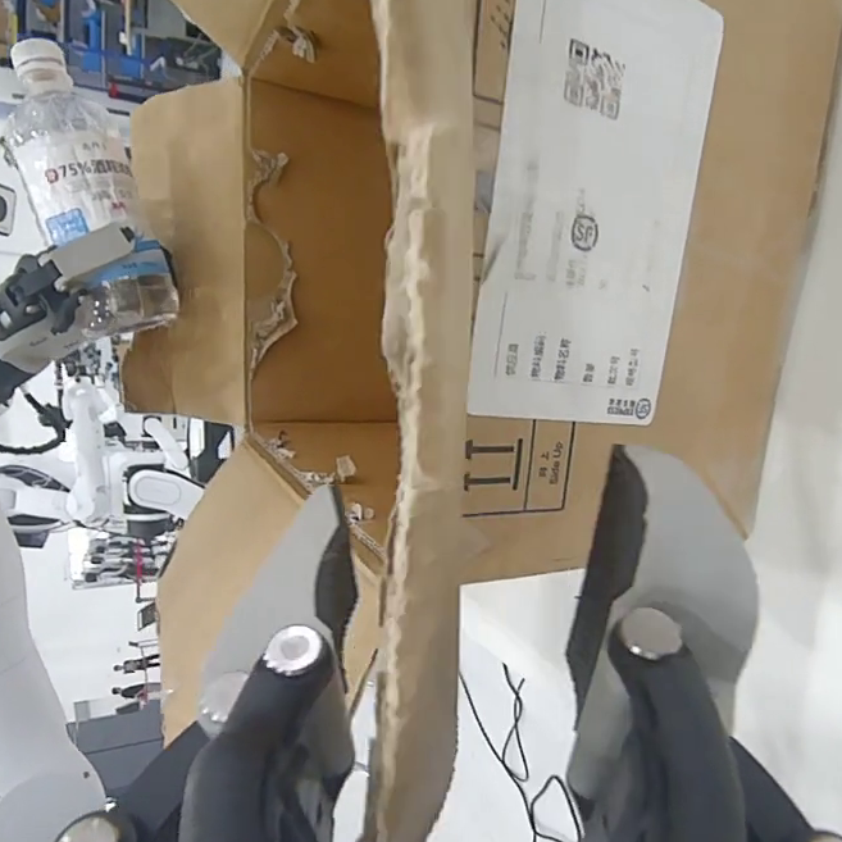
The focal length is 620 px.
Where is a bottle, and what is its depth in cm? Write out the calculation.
Position in the image: (68, 156)
Endpoints: (20, 41), (140, 328)
Span in the image = √((140 - 20)² + (328 - 41)²) = 311 px
True span ≈ 19.3 cm
Distance = focal length · true span / span in the image = 620 · 19.3 / 311 = 38.5 cm
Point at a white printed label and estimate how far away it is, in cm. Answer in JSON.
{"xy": [609, 86], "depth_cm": 16.7}
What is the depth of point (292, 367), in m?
0.421
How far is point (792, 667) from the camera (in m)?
0.247
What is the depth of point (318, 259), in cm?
41.1
